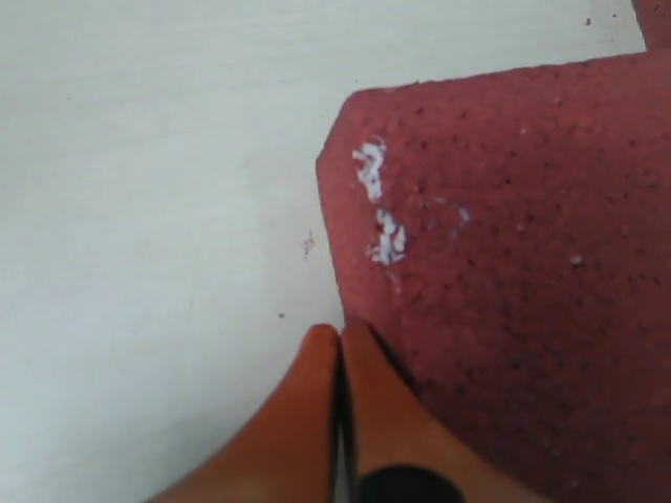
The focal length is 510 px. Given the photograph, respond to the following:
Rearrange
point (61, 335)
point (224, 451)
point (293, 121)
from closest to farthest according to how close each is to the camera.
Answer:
point (224, 451)
point (61, 335)
point (293, 121)

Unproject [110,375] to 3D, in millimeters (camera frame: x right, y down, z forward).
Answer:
(-57, 38, 134)

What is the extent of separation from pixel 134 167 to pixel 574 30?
0.501ft

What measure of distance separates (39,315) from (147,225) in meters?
0.035

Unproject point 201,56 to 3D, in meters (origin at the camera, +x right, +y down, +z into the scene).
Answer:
(-0.040, -0.052, 0.156)

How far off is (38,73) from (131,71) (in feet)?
0.081

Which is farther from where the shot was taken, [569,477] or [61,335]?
[61,335]

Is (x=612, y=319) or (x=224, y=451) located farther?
(x=612, y=319)

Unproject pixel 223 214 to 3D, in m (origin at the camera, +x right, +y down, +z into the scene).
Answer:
(-0.032, -0.004, 0.148)

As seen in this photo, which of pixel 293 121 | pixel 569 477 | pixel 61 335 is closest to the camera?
pixel 569 477

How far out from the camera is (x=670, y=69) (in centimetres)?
11.8

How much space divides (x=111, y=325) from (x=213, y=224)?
0.122 ft

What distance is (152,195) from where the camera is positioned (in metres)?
0.145

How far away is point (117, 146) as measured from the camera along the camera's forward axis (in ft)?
0.480

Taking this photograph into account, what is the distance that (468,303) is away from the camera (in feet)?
0.324

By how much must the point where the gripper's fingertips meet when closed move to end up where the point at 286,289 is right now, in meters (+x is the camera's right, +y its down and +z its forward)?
(-0.015, -0.014, 0.027)

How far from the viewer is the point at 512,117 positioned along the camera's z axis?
10.7 centimetres

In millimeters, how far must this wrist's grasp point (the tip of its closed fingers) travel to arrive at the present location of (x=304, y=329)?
27

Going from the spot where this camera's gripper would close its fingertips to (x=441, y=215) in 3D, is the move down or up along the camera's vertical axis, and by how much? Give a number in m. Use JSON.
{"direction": "up", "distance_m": 0.034}

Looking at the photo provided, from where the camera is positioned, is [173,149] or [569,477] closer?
[569,477]

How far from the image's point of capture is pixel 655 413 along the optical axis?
0.333 feet

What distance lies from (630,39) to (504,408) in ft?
0.497

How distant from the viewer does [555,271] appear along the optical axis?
102mm

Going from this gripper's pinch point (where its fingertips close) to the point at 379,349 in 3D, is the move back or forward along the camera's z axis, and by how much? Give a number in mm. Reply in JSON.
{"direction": "back", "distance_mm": 19}

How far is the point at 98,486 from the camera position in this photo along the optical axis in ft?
0.421

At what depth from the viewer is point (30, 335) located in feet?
0.435
